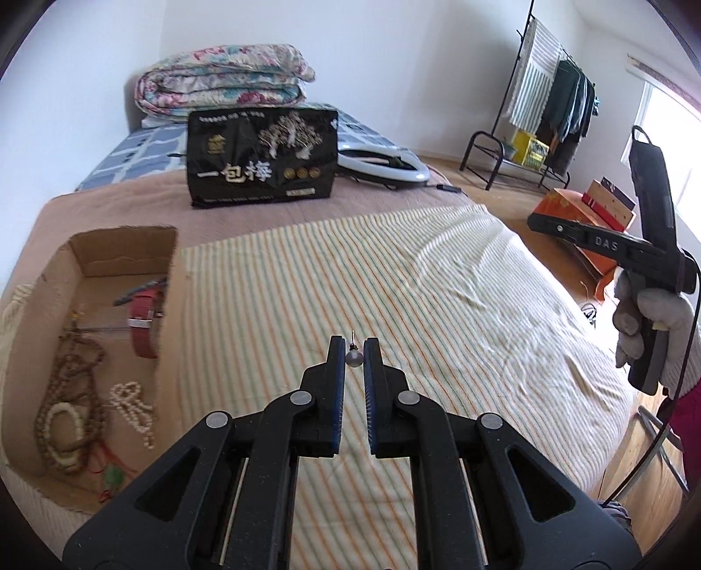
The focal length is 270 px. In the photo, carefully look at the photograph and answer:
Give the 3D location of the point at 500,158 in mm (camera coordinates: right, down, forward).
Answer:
(1046, -824, 1558)

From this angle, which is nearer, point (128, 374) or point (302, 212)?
point (128, 374)

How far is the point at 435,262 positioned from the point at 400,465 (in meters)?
0.265

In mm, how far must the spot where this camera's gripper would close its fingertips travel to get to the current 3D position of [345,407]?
100

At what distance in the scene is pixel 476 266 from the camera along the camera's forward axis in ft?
1.235

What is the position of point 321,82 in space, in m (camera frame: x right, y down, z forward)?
(-0.179, -1.162, 1.313)

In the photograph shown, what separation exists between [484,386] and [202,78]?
1216mm

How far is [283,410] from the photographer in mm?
72

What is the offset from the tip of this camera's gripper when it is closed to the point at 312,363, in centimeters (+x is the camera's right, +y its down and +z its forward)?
(-3.3, 4.0, 9.5)

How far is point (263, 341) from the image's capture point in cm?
22.9

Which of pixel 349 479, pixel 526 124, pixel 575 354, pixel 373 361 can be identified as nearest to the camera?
pixel 373 361

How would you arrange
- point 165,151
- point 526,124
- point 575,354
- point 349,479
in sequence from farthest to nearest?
point 526,124
point 165,151
point 575,354
point 349,479

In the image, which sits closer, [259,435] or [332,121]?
[259,435]

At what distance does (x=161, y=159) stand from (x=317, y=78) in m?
1.213

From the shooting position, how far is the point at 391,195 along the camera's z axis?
0.501 meters

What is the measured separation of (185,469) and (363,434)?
165 mm

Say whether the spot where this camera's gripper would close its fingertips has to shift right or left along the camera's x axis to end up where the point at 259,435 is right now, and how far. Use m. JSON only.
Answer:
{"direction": "left", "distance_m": 0.024}

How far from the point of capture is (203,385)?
0.186 m

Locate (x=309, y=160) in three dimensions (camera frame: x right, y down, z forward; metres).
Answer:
(-0.064, -0.180, 0.389)

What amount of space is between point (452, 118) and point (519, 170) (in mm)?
1065

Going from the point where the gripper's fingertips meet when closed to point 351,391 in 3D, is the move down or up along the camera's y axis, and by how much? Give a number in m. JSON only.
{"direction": "down", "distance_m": 0.061}

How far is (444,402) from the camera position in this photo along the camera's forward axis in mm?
218

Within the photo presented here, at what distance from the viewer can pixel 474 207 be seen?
53.4 cm

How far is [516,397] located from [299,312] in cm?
24.9

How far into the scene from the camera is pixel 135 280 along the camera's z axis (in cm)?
23.1

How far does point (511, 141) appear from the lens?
1727 mm
